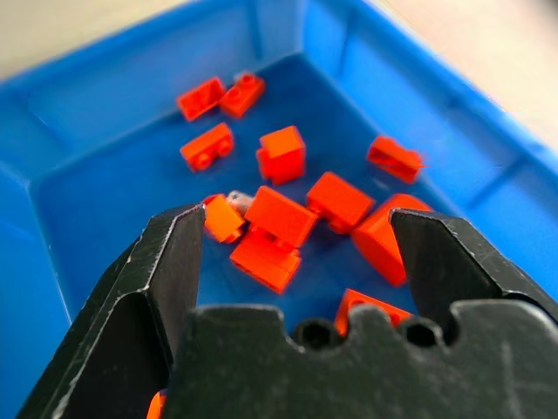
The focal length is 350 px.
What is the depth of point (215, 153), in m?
0.22
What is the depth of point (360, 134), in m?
0.22
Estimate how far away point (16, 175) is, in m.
0.22
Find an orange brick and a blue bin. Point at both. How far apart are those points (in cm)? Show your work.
Orange brick: pixel (332, 198), depth ~ 18.4 cm
Blue bin: pixel (93, 130), depth ~ 22.2 cm
Gap across the image ~ 15.5 cm
Depth gap = 22.2 - 18.4 = 3.8 cm
Distance = sqrt(gap across the image**2 + depth gap**2) = sqrt(15.5**2 + 3.8**2) = 16.0 cm
